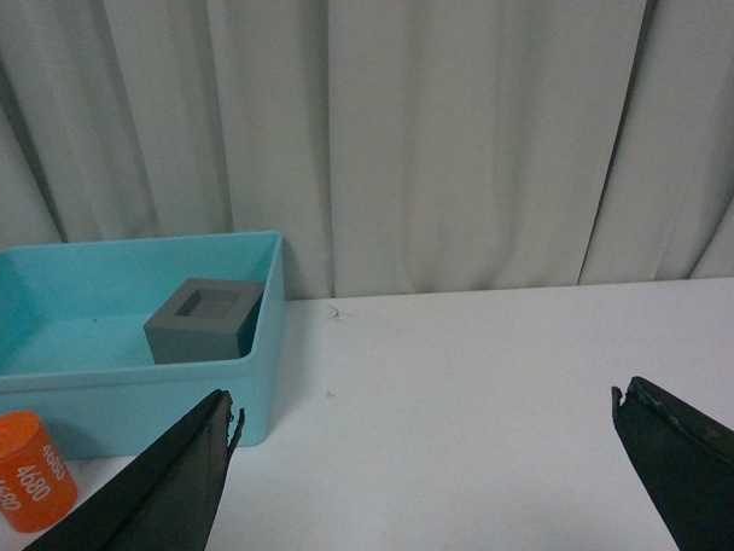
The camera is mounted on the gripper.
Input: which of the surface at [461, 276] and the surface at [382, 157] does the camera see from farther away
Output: The surface at [461, 276]
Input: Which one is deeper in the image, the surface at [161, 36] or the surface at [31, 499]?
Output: The surface at [161, 36]
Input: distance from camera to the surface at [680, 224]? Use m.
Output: Roughly 0.602 m
